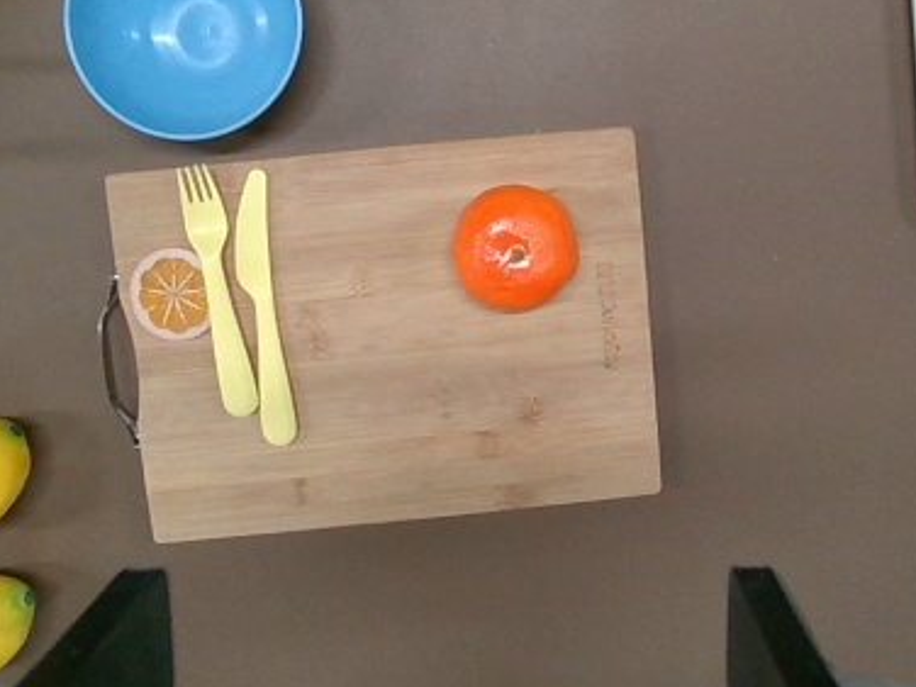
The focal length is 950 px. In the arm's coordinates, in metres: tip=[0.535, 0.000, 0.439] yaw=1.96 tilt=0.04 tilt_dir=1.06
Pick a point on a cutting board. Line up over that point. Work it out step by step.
Cutting board: pixel (442, 405)
Spot straight below the gripper: (477, 260)
Error right in the image ≈ -0.026 m
Error up in the image ≈ -0.100 m
Image right, in the arm's axes = (cos(yaw), sin(yaw)) = (cos(1.96), sin(1.96)) = (-0.379, 0.925)
Image up, in the arm's axes = (-sin(yaw), cos(yaw)) = (-0.925, -0.379)
Move = error right · image right + error up · image up = -0.026 · (-0.379, 0.925) + (-0.100) · (-0.925, -0.379) = (0.102, 0.014) m
Goal = tip + move = (0.535, 0.000) + (0.102, 0.014) = (0.637, 0.014) m
Distance to move = √(0.102² + 0.014²) = 0.103 m
Lined up to begin with (within 0.02 m)? 0.103 ≥ 0.02, so no
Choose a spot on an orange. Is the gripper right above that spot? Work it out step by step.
Orange: pixel (517, 244)
Spot straight below the gripper: (477, 260)
Error right in the image ≈ 0.023 m
Error up in the image ≈ 0.010 m
Image right, in the arm's axes = (cos(yaw), sin(yaw)) = (cos(1.96), sin(1.96)) = (-0.379, 0.925)
Image up, in the arm's axes = (-sin(yaw), cos(yaw)) = (-0.925, -0.379)
Move = error right · image right + error up · image up = 0.023 · (-0.379, 0.925) + 0.010 · (-0.925, -0.379) = (-0.018, 0.017) m
Goal = tip + move = (0.535, 0.000) + (-0.018, 0.017) = (0.517, 0.017) m
Distance to move = √((-0.018)² + 0.017²) = 0.025 m
Lined up (within 0.02 m)? 0.025 ≥ 0.02, so no
